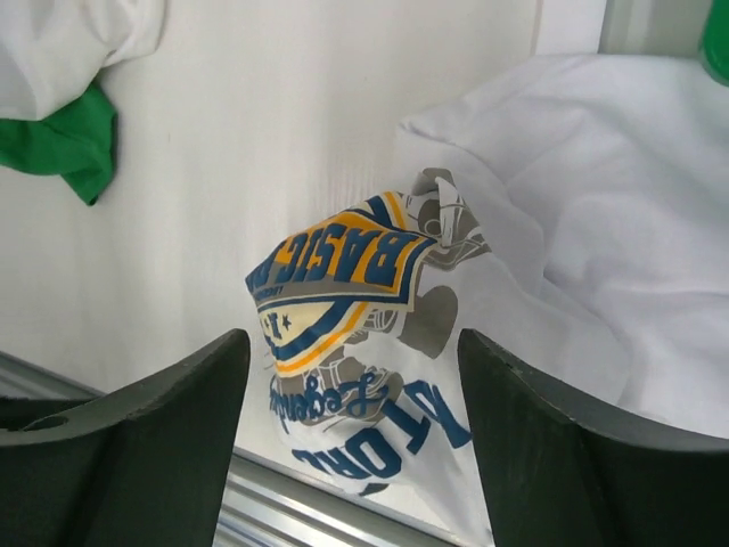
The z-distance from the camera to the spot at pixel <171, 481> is 3 inches.
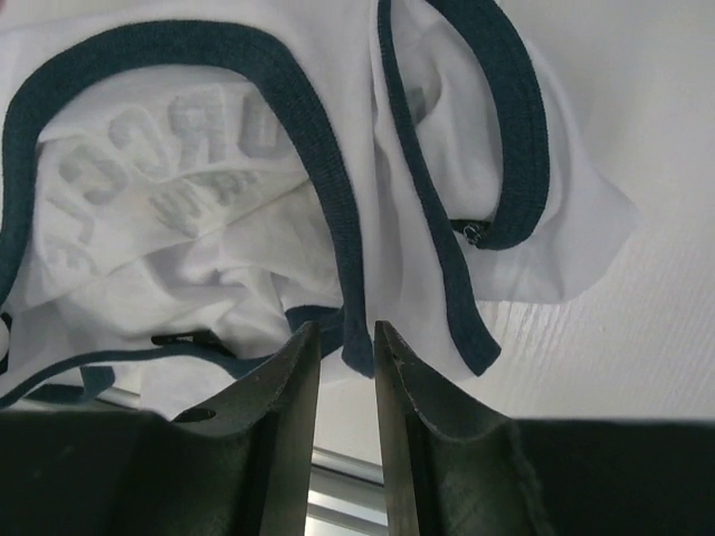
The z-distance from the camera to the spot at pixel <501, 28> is 6 inches.
